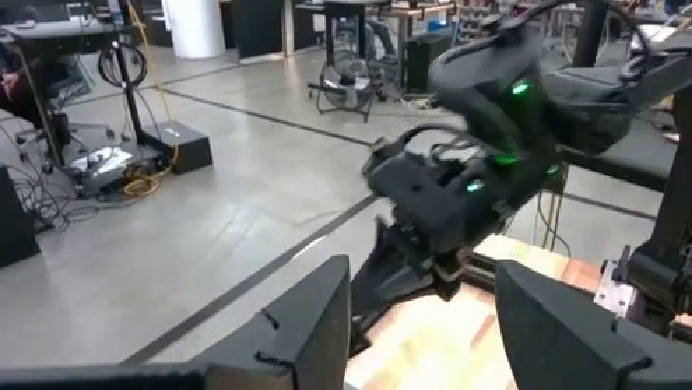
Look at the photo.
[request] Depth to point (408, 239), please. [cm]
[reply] 31 centimeters.
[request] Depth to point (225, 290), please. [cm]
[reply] 218 centimeters.
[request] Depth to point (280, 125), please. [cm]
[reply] 423 centimeters.
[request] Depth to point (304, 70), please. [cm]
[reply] 597 centimeters.
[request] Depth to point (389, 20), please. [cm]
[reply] 519 centimeters.
